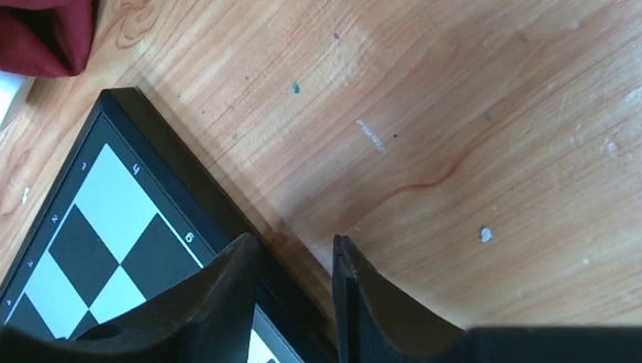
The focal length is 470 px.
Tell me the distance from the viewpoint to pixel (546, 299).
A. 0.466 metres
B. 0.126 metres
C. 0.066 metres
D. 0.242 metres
B
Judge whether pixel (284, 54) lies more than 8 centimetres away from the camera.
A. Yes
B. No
A
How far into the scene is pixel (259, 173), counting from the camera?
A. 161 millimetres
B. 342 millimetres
A
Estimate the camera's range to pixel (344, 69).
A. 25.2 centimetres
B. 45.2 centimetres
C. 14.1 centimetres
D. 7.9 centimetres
C
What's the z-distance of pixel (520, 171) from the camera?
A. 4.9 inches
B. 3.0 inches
A
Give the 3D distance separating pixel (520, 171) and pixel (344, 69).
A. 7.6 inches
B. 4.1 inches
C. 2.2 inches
C
